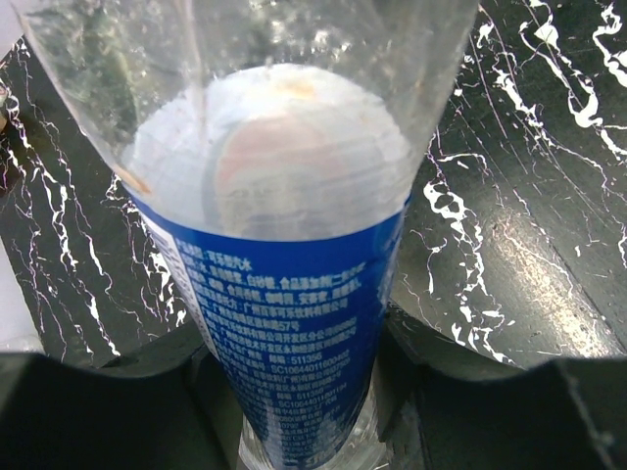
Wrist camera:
[INFO] the spot at (209, 295)-to-spot at (27, 178) depth gap: 47 cm
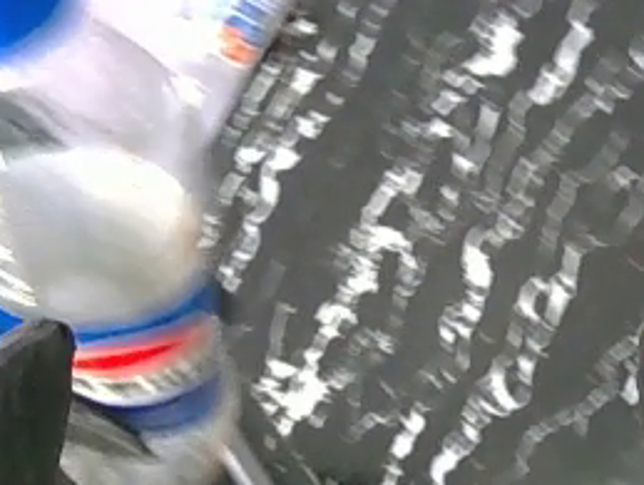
[INFO] the spot at (50, 389)-to-spot at (399, 376) depth gap: 46 cm
